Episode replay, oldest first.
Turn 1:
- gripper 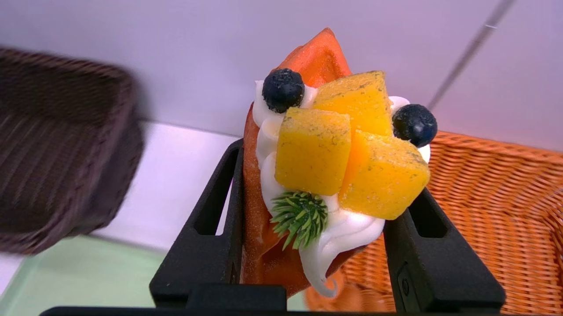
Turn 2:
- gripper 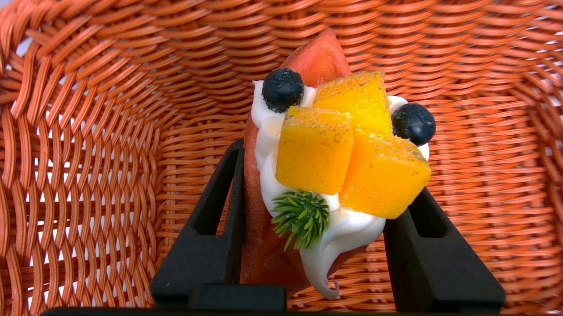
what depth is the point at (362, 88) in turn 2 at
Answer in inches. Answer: 3.5
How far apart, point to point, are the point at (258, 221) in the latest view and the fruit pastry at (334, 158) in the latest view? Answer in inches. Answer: 1.7
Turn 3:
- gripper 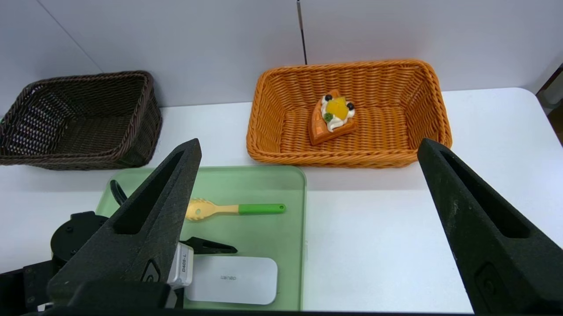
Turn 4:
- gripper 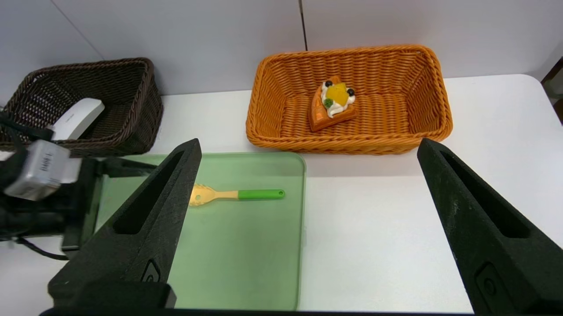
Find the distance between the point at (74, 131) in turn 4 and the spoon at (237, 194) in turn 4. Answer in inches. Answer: 14.9
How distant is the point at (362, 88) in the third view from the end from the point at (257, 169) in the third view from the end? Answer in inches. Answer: 1.8
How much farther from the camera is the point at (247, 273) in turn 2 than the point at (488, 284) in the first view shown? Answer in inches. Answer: 1.6
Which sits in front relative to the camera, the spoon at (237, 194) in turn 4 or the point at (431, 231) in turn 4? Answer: point at (431, 231) in turn 4
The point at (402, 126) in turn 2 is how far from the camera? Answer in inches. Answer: 3.5
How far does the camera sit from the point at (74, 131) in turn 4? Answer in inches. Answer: 22.5
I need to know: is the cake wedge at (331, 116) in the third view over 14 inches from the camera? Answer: Yes
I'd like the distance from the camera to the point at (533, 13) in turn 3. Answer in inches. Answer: 16.0
